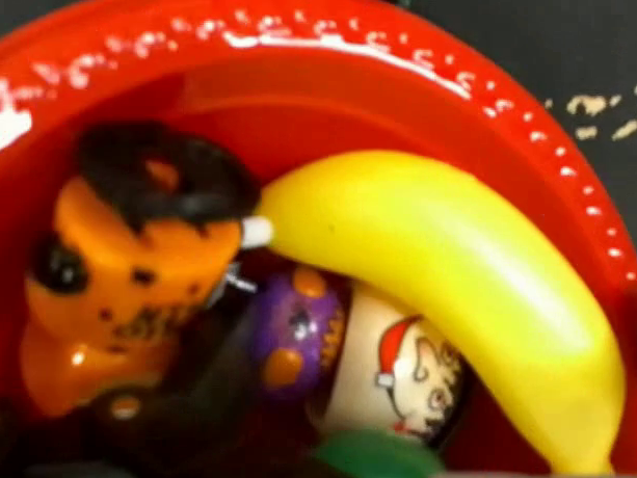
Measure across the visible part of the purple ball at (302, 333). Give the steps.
Actual size ≈ 1.7 cm
Edge pixels: (254, 331), (343, 336)
Size in pixels = √((343 − 254)² + (336 − 331)²) = 89 px
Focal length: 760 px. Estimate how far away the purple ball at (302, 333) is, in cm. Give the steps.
Distance from the camera = focal length × actual size ÷ size in pixels = 760 × 1.7 ÷ 89 = 14.5 cm
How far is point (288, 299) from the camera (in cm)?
14.4
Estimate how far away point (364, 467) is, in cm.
13.4
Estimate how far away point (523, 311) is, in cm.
13.3
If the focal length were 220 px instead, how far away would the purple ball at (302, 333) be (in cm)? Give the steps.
Distance from the camera = focal length × actual size ÷ size in pixels = 220 × 1.7 ÷ 89 = 4.2 cm
